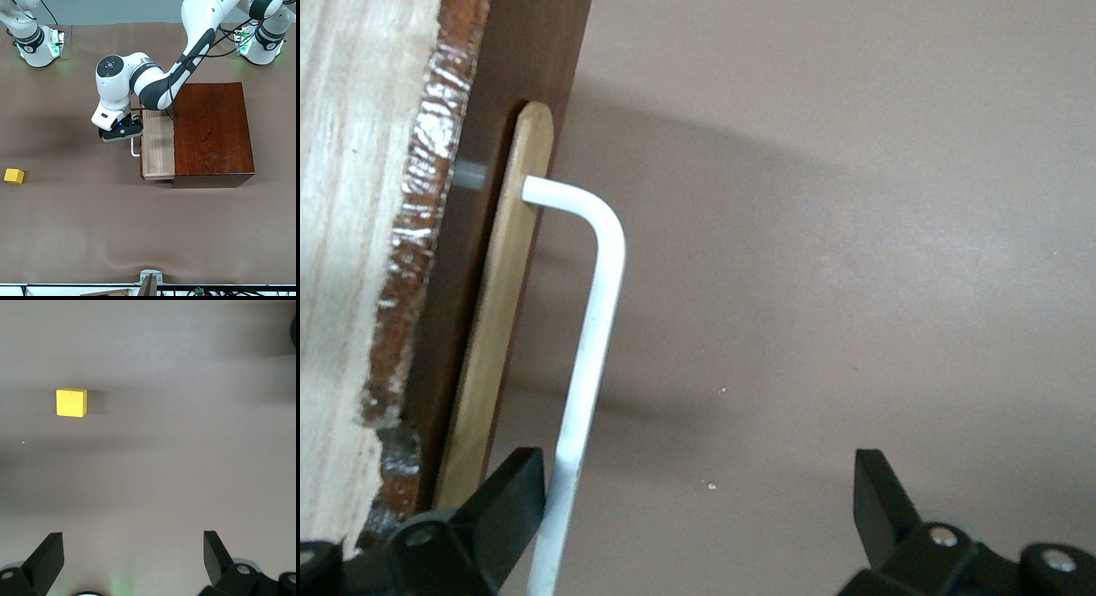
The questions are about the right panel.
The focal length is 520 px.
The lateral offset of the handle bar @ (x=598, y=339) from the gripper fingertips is 27 millimeters left.
